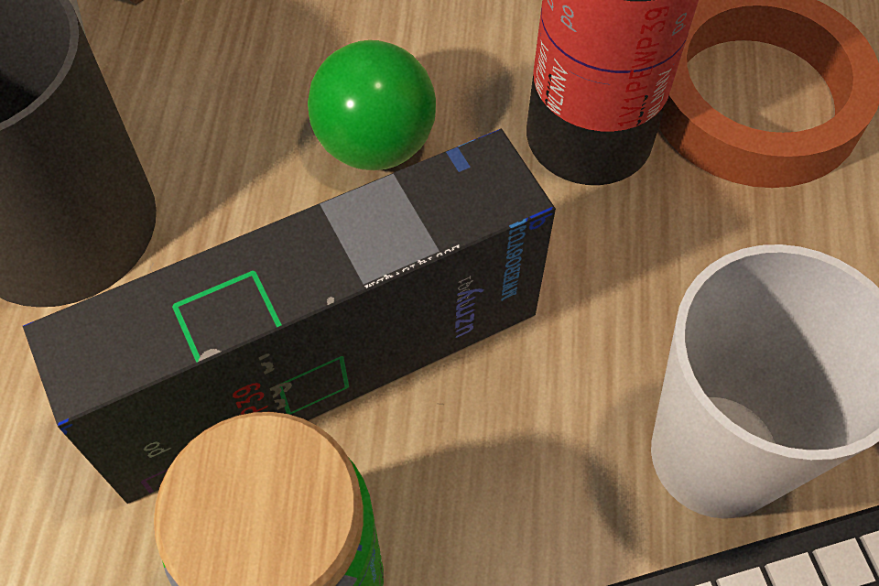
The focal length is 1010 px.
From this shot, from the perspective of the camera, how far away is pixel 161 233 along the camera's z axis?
0.450 m

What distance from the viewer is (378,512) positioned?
15.33 inches

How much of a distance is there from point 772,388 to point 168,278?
0.749 feet

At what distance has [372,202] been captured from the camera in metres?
0.358

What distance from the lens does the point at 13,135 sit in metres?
0.341

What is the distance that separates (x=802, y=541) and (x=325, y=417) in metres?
0.188

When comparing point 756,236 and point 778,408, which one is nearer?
point 778,408

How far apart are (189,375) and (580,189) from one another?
210 mm

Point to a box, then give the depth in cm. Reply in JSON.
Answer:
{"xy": [298, 310], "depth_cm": 33.7}

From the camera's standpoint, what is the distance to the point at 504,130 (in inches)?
18.81

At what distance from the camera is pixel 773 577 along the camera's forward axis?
0.361 m

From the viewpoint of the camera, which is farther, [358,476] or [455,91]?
[455,91]

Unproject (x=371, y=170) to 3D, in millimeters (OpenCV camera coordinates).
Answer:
(-31, -56, 466)

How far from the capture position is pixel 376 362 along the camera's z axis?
39.2cm

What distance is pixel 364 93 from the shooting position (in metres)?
0.420

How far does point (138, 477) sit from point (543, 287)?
18.3 centimetres

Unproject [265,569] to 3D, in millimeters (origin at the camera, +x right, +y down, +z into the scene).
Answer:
(-49, 77, 282)

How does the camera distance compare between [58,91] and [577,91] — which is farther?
[577,91]
